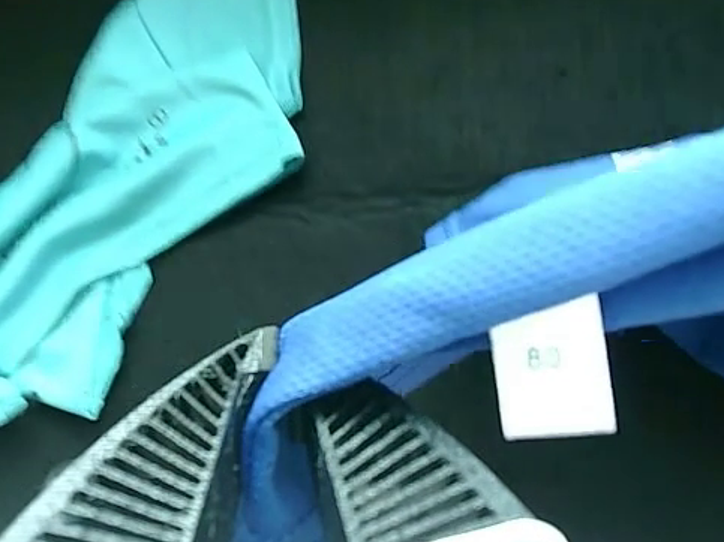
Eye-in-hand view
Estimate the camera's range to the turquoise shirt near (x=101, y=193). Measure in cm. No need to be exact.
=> Depth: 42 cm.
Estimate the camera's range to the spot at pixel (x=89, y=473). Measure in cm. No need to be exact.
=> Depth: 9 cm.
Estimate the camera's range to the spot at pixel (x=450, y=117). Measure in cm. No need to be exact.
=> Depth: 38 cm.
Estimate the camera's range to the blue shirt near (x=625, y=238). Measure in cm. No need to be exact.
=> Depth: 10 cm.
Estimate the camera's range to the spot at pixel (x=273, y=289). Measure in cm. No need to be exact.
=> Depth: 38 cm.
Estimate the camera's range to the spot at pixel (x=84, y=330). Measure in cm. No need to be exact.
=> Depth: 41 cm.
